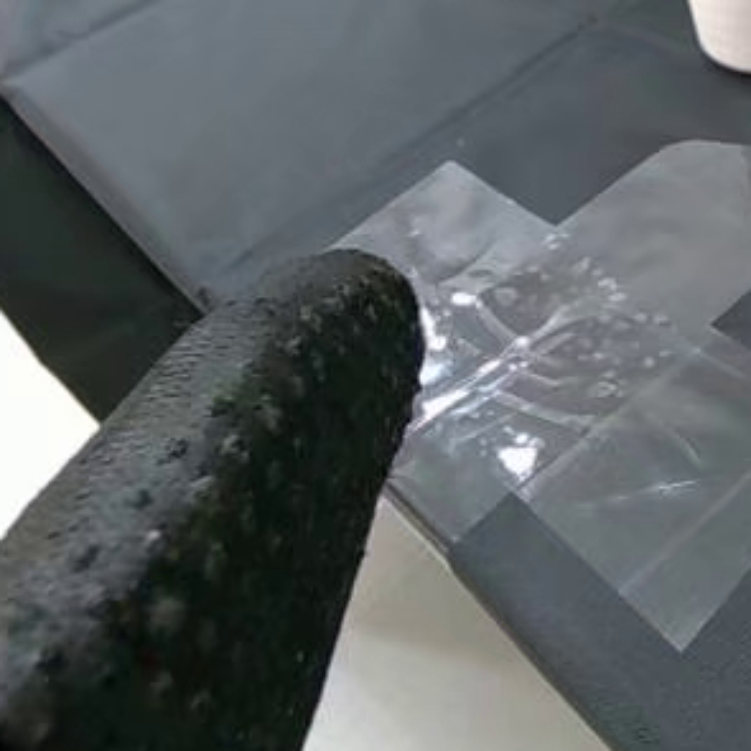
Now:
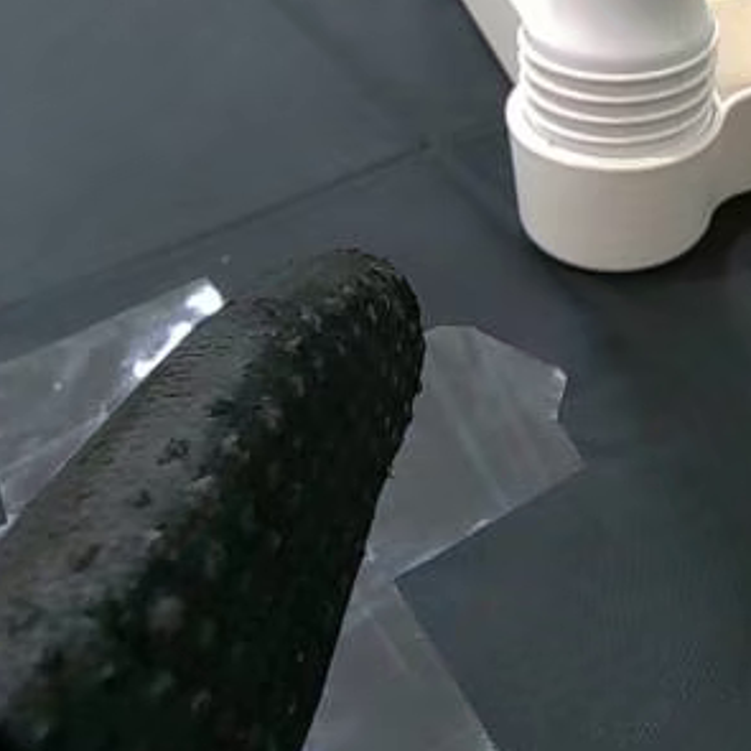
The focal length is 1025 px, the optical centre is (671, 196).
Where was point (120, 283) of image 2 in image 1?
[381, 179]
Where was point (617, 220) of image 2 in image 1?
out of view
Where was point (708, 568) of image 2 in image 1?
out of view
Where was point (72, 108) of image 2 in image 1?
[274, 69]
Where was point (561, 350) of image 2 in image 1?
out of view
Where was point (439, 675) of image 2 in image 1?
out of view
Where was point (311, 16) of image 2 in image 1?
out of view
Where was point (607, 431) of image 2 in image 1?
out of view
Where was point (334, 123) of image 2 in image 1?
[505, 23]
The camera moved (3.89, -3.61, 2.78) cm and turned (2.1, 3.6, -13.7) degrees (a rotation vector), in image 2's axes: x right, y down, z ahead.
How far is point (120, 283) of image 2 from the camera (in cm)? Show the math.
Match in image 1: (381, 179)
Lens distortion: small
With the camera's turn undone = (381, 179) rotated by (-2.1, -3.6, 13.7) degrees = (319, 139)
Parallax in x = 319 - 120 = 199 px
Pixels from centre = 319 - 671 = -352 px
Depth = (focal length × move right - pixels from centre × move ahead) / parallax = (1025 × 3.89 - (-352) × 2.78) / 199 = (3987.25 - (-978.56)) / 199 = 4965.81 / 199 = 25.0 cm
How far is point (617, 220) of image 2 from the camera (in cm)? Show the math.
Match in image 1: out of view, so can't triangulate
Depth by eye ≈ 24.8 cm
